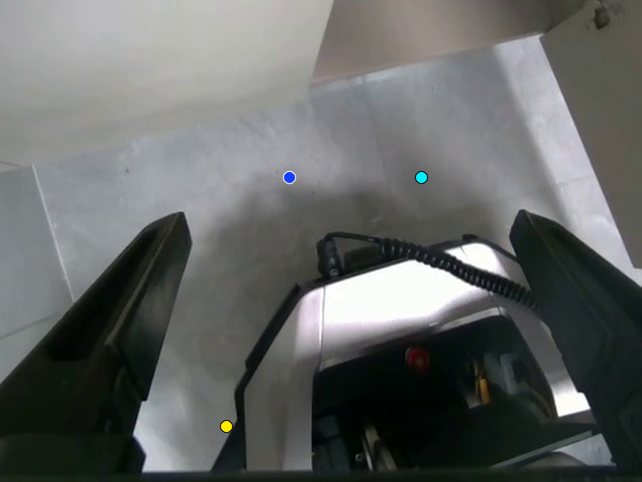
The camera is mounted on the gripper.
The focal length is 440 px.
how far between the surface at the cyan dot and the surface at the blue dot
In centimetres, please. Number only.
22.2
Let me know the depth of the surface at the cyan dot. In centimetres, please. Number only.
73.2
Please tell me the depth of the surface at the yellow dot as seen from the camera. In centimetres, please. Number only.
76.2
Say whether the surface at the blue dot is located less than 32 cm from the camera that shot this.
no
